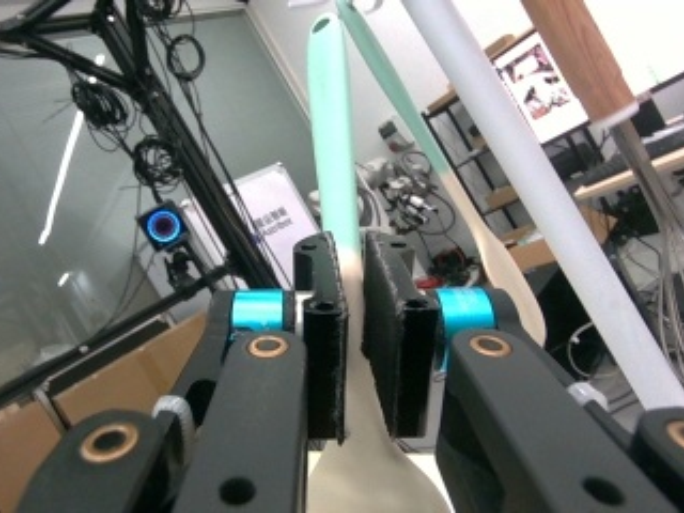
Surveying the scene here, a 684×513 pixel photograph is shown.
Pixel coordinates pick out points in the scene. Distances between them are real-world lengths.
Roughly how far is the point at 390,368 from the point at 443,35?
181mm

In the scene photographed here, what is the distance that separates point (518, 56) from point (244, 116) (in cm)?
234.5

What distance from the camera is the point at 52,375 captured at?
1.198 meters

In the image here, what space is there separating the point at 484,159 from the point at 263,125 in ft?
5.441

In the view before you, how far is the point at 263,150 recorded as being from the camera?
3.524 meters

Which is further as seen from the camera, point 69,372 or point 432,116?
point 432,116

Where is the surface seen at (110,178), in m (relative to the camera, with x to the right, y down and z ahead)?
(-1.489, -0.500, 2.856)

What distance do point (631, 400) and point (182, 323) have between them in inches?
70.57

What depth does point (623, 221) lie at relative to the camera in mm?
2647

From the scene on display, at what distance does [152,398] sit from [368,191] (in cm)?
193.7

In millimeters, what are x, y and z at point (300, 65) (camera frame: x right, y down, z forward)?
(-341, -1541, 3716)

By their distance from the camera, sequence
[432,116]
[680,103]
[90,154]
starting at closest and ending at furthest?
[680,103] < [90,154] < [432,116]

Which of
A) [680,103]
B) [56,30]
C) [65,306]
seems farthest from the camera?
[65,306]

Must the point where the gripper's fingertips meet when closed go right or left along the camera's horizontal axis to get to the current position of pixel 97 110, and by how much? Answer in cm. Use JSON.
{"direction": "left", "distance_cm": 82.8}

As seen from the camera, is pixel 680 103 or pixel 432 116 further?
pixel 432 116

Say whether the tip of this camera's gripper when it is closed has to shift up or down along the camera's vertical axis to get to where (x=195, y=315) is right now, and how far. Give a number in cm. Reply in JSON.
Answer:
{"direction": "down", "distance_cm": 28.6}

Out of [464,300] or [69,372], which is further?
[69,372]

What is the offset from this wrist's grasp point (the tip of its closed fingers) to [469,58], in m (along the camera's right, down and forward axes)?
(0.058, -0.095, 0.101)

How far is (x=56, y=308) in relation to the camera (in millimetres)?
2480

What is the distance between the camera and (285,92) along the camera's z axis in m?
3.820

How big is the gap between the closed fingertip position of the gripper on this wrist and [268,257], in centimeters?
155.1

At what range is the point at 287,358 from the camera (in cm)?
6.4

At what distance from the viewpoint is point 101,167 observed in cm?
284.3

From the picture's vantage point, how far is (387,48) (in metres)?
3.317

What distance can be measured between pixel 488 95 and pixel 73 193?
303.4cm

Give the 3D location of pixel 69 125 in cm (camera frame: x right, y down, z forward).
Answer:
(-173.3, -83.6, 279.9)

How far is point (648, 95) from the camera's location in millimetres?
1470
